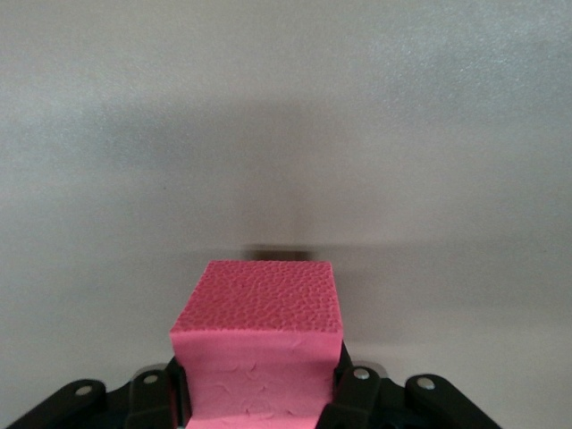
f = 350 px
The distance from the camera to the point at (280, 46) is 158 millimetres.
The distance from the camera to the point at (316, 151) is 171 millimetres.
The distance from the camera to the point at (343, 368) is 122 millimetres.
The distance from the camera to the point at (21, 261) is 207 millimetres.
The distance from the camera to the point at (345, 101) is 163 millimetres.
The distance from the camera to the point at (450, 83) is 156 millimetres.
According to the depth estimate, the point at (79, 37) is 164 millimetres from the camera.
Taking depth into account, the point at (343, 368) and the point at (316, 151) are 99 millimetres apart.
